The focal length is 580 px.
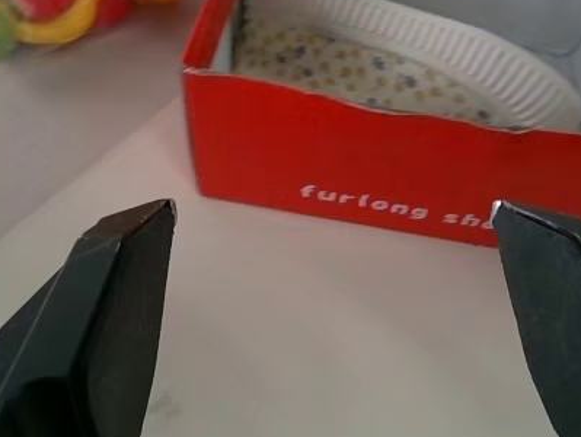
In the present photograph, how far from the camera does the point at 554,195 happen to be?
0.673 feet

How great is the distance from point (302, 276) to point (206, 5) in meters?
0.12

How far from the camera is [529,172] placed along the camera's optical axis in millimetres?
198

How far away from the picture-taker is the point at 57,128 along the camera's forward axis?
0.29 m

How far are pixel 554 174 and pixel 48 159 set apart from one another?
0.22 meters

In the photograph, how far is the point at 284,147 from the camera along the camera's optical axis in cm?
21.9

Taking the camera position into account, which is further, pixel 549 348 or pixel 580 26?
pixel 580 26

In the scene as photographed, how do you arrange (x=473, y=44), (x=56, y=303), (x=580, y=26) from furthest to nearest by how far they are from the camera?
(x=580, y=26) → (x=473, y=44) → (x=56, y=303)

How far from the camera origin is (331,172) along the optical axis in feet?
0.74

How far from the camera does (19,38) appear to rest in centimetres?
28.8

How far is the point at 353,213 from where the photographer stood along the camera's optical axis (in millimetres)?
249

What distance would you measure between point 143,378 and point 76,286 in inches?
0.77

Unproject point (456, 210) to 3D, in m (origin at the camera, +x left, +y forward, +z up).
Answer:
(-0.066, 0.228, 0.003)

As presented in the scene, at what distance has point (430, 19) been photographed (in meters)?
0.24

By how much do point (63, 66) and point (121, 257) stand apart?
271 mm

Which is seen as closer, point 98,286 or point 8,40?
point 98,286

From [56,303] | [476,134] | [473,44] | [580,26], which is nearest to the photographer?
[56,303]

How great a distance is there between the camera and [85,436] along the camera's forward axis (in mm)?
64

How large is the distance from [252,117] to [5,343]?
15.2 centimetres

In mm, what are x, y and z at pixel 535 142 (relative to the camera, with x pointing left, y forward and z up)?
(-80, 185, 25)

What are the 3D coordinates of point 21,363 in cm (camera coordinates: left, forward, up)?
(2.9, 6.2, -1.6)

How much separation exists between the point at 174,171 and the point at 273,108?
0.09 meters
